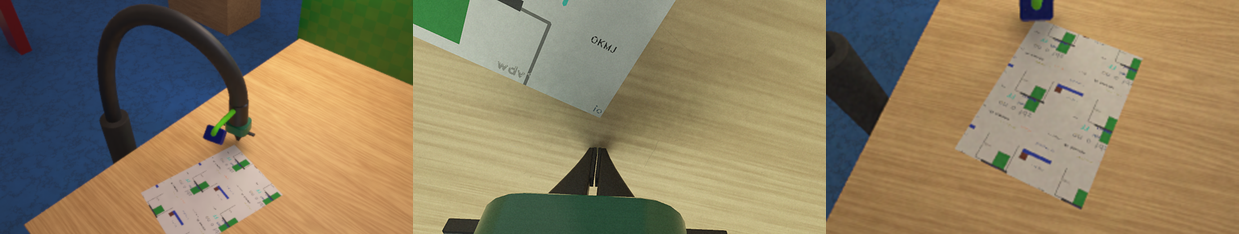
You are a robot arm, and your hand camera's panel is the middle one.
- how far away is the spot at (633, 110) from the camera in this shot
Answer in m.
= 0.133
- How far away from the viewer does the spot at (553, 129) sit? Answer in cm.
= 14.0
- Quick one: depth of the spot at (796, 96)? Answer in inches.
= 5.0
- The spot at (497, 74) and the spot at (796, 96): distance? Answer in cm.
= 12.3
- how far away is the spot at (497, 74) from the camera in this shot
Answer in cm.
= 12.3
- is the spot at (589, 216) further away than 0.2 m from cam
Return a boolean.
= false
